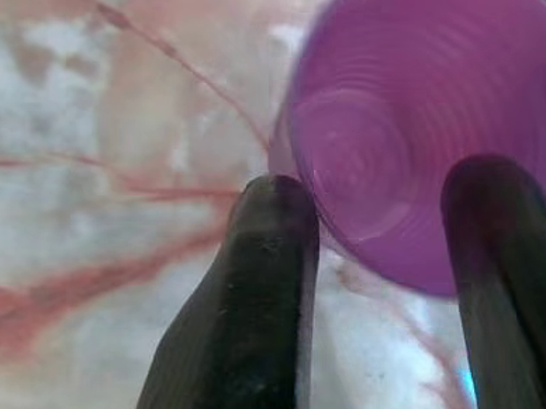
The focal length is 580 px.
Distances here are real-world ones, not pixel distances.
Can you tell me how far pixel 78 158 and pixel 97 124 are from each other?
0.013 metres

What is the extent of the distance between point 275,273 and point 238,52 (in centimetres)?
14.1

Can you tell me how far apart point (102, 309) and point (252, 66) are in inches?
3.82

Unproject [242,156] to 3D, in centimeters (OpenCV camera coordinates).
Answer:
(-1.0, -1.7, 19.8)

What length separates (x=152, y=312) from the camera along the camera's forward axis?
0.654 feet

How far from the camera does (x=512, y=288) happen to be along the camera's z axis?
67 mm

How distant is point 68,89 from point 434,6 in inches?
5.00

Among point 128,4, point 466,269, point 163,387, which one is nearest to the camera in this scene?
point 163,387

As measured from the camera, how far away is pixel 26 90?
0.196m

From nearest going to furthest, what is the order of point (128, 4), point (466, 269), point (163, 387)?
point (163, 387)
point (466, 269)
point (128, 4)

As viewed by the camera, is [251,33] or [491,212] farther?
[251,33]

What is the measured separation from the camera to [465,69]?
142mm

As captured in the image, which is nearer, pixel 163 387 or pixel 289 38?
pixel 163 387

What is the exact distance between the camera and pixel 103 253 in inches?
7.82

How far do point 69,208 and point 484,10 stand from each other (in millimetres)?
145

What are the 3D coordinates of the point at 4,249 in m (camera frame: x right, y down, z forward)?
(-0.088, 0.014, 0.198)

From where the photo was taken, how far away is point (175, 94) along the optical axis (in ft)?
0.647

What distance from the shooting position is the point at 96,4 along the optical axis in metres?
0.196

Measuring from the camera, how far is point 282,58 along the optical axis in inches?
7.77

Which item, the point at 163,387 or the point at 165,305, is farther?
the point at 165,305

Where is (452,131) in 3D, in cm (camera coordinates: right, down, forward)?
(5.0, -2.1, 15.3)

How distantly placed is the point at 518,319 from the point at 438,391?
0.148m

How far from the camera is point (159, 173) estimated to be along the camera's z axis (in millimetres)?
198
